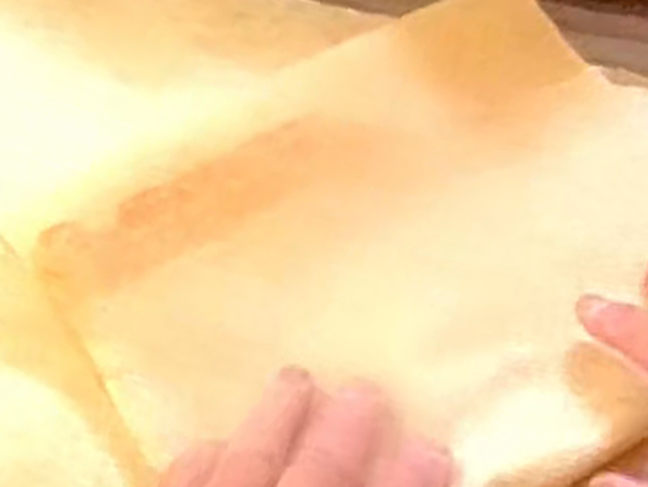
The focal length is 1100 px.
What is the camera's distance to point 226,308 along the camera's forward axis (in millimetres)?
402

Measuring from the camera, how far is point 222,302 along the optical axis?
1.322ft

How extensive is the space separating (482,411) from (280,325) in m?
0.078

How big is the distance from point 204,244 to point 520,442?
137 millimetres

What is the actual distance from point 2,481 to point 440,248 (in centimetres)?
18.1

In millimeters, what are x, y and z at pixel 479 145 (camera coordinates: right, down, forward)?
(62, -39, 444)

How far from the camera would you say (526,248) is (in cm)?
42.2

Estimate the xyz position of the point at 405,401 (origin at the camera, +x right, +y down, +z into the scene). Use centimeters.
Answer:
(2.8, 5.5, 38.2)

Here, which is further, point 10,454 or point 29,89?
point 29,89

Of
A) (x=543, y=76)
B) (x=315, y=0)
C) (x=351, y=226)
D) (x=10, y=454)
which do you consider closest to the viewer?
(x=10, y=454)

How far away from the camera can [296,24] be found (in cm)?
49.8

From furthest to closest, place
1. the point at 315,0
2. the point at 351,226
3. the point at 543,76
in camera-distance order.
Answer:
the point at 315,0
the point at 543,76
the point at 351,226

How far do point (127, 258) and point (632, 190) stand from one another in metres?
0.199

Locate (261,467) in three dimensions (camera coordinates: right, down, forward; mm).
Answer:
(-19, 69, 337)

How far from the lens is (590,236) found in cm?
42.6

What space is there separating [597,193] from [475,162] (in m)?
0.049

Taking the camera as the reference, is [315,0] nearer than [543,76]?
No

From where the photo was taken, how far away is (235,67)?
471 mm

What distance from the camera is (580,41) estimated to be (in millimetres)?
533

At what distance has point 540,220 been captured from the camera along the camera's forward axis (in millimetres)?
429

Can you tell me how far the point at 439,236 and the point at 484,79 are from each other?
7.9cm

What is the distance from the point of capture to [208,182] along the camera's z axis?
0.429 metres

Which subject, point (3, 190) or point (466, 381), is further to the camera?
point (3, 190)
